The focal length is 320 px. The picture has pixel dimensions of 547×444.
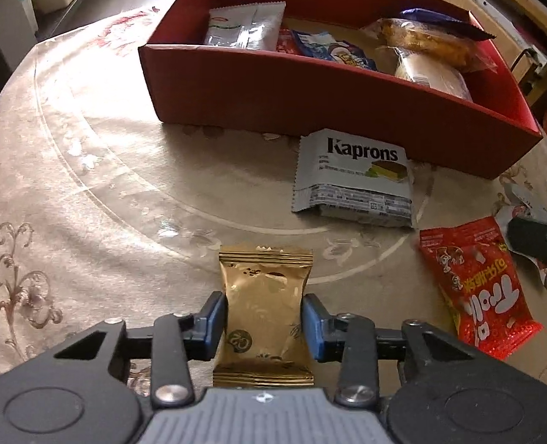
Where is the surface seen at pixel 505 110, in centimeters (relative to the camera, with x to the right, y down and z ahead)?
(19.1, -9.2, 19.5)

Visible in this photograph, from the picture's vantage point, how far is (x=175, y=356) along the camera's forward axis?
74mm

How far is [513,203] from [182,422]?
26.2 cm

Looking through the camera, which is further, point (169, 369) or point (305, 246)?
point (305, 246)

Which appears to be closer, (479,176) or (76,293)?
(76,293)

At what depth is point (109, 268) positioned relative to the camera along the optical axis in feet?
0.529

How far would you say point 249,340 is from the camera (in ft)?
0.436

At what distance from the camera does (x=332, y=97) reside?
17.0 centimetres

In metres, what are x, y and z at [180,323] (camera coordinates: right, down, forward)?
(-0.032, 0.035, 0.101)

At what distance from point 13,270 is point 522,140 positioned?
0.357 m

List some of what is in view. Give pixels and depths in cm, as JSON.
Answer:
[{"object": "gold packet", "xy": [264, 313], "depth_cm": 13.8}, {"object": "desk", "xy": [92, 187], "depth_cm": 18.0}, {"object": "red box", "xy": [303, 102], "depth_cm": 17.7}]

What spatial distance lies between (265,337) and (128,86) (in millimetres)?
213

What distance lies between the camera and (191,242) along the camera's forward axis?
0.173m

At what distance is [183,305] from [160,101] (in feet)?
0.415

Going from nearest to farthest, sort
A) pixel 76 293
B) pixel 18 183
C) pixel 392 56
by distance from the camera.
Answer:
1. pixel 76 293
2. pixel 18 183
3. pixel 392 56

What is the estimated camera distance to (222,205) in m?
0.185

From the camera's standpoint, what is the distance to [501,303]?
15.9cm

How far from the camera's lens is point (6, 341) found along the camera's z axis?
5.17 inches
